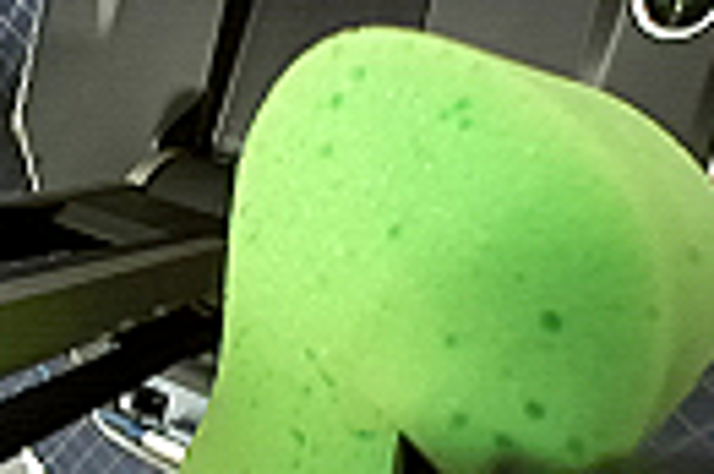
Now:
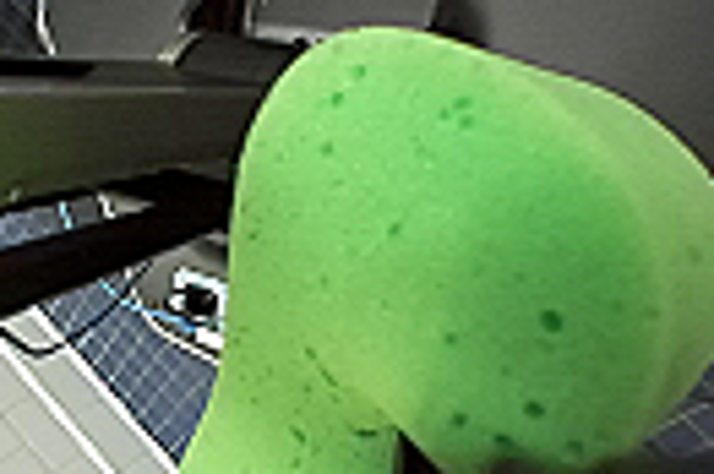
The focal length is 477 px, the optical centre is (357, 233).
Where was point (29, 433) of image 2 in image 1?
out of view
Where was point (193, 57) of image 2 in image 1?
[162, 186]
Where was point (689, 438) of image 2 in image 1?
out of view
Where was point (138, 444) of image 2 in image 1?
out of view
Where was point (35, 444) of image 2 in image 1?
out of view
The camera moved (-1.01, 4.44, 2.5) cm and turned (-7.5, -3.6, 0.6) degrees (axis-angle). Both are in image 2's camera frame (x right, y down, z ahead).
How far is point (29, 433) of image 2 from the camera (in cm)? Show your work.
Same point in image 1: out of view, so can't triangulate
Depth ≈ 82.0 cm
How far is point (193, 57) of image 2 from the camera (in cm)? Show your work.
Same point in image 1: (162, 186)
Lens distortion: small
With the camera's turn undone = (162, 186) rotated by (7.5, 3.6, -0.6) degrees = (192, 126)
Parallax in y = 126 - 57 = 69 px
Pixels from centre = 126 - 233 = -107 px
Depth = (focal length × move down - pixels from centre × move ahead) / parallax = (477 × 4.44 - (-107) × 2.5) / 69 = (2117.88 - (-267.5)) / 69 = 2385.38 / 69 = 34.6 cm
